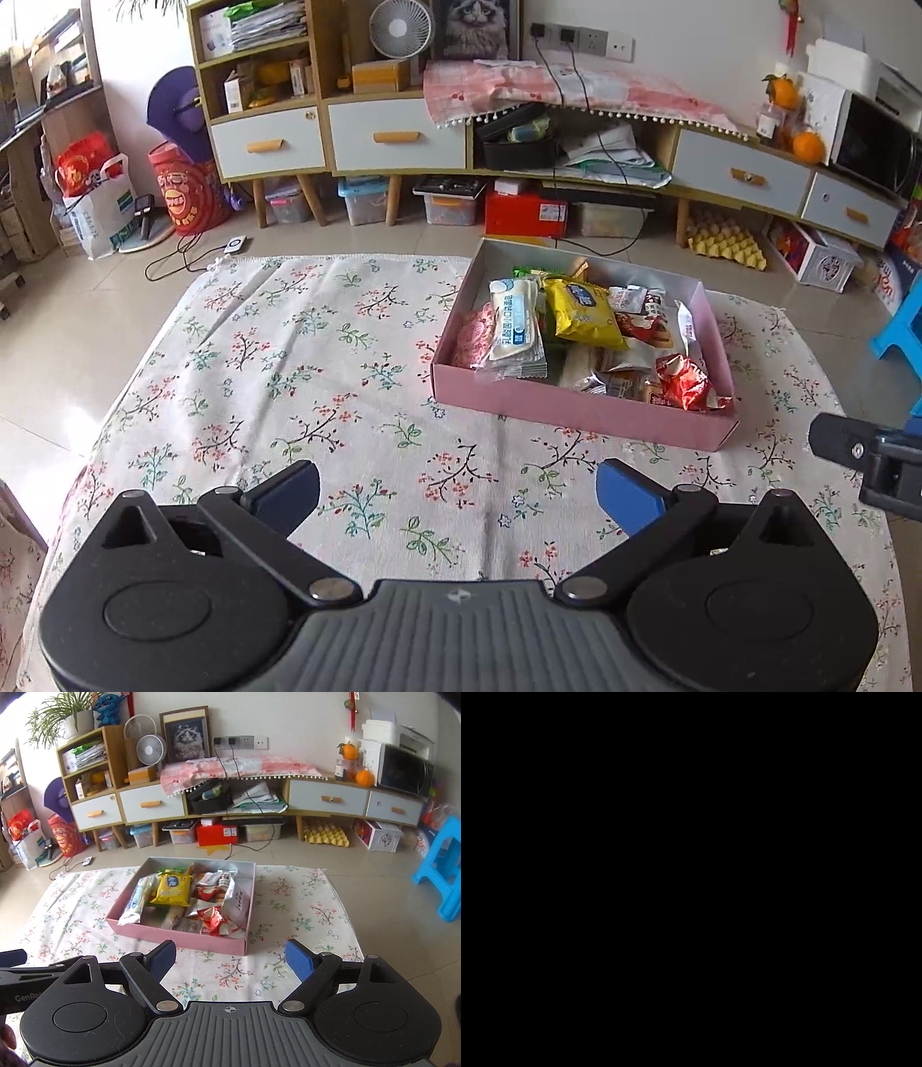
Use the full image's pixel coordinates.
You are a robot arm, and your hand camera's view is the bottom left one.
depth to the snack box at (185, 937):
317 millimetres
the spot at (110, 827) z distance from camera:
1150 millimetres
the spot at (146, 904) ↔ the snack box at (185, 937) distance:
106 millimetres
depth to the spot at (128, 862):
1140 millimetres
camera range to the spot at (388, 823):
1027 millimetres
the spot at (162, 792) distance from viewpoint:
979 millimetres
